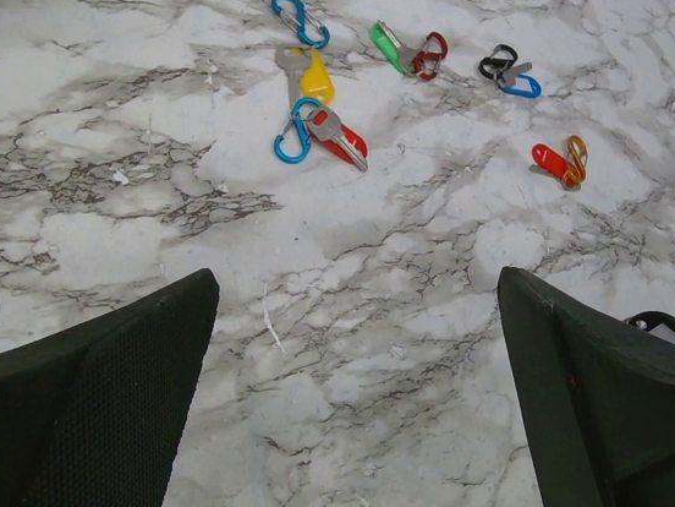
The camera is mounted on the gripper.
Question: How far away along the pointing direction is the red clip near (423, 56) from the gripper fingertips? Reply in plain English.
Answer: The remaining forward travel before the fingers are even with the red clip near (423, 56) is 263 mm.

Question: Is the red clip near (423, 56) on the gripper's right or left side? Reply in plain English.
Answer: Horizontally, the red clip near (423, 56) is offset from the gripper to the right.

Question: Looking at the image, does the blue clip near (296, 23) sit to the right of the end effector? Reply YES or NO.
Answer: NO.

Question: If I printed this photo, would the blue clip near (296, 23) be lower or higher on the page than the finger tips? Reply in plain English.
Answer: In the photo, the blue clip near (296, 23) appears higher than the finger tips.

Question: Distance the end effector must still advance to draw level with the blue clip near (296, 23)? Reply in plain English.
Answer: The fingertips would draw level with the blue clip near (296, 23) after a forward move of 252 mm.

